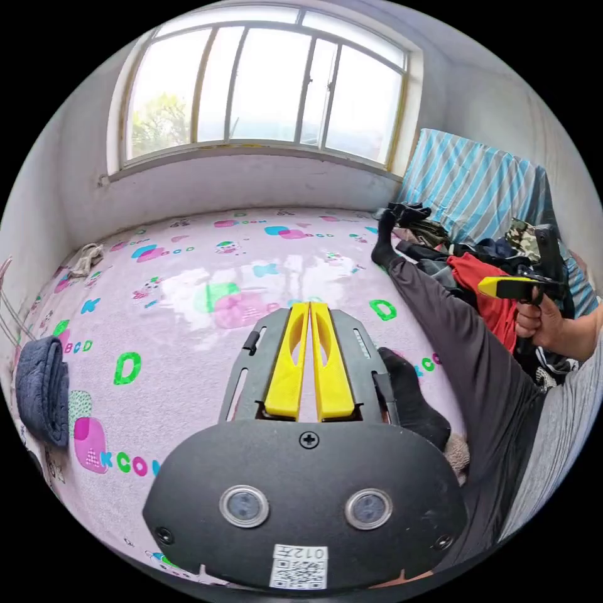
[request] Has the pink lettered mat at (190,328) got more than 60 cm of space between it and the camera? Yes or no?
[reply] No
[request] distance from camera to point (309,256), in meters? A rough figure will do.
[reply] Roughly 0.61 m
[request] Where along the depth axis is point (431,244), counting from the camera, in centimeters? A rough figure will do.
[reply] Roughly 82 cm
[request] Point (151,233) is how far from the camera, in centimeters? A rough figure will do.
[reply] Roughly 71 cm
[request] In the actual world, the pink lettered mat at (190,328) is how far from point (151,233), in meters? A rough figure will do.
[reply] Roughly 0.84 m
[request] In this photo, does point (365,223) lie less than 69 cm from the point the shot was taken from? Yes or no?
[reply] No
